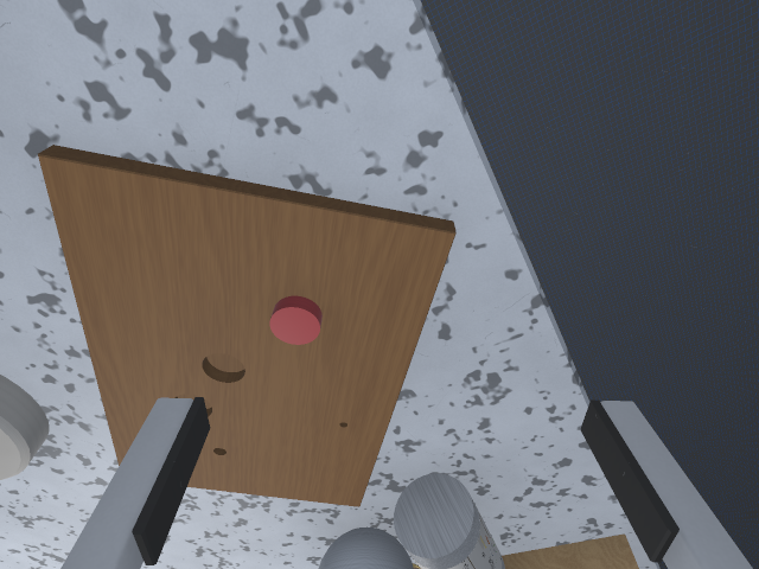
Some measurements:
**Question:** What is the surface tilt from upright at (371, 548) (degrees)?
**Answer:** 17°

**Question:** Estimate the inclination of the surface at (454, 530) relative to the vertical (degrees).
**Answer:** 0°

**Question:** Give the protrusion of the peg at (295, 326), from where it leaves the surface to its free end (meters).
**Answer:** 0.007 m

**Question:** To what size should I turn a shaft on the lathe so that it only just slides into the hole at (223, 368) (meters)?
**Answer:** 0.020 m

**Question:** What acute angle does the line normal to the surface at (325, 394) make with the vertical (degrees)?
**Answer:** 0°

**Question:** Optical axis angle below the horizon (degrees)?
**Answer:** 53°

